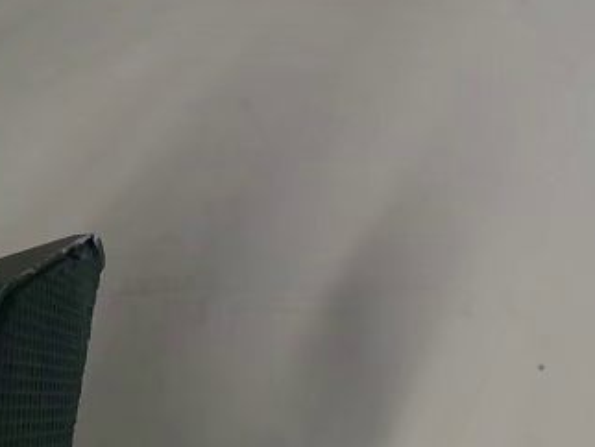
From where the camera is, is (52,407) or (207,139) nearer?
(52,407)

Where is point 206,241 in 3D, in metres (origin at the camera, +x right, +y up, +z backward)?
(-0.021, -0.004, -0.171)

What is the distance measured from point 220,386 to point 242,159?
0.197ft

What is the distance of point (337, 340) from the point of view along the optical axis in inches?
6.60

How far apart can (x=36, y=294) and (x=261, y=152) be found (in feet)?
0.38

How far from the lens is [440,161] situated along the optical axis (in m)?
0.20

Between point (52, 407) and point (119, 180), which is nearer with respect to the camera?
point (52, 407)

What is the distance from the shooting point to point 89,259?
97 mm

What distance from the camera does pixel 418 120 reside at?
0.686 feet

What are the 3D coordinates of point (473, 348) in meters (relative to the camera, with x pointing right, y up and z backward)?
(0.042, -0.029, -0.175)

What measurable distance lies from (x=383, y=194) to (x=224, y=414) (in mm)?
73

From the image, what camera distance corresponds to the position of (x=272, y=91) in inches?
7.87

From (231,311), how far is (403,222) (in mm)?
53

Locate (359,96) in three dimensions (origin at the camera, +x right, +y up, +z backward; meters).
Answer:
(0.018, 0.036, -0.208)

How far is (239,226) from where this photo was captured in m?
0.18

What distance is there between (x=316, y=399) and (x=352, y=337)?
1.8 cm

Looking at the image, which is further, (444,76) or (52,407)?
(444,76)

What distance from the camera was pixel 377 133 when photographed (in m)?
0.20

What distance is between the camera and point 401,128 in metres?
0.21

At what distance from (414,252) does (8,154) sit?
0.331ft

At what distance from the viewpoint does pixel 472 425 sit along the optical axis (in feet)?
0.54
